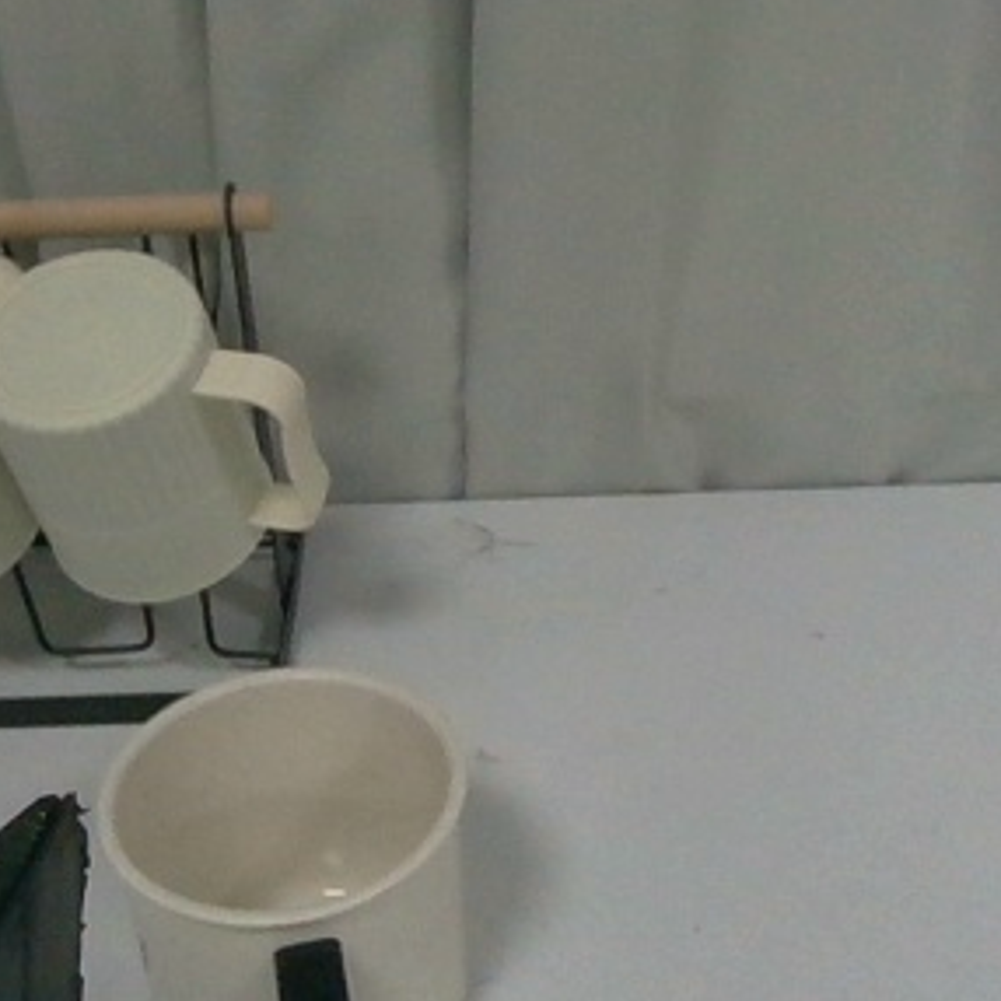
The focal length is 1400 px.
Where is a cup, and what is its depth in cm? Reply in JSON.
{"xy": [292, 876], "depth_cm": 44.1}
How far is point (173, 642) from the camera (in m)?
0.539
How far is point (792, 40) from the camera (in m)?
0.502
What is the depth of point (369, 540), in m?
0.614
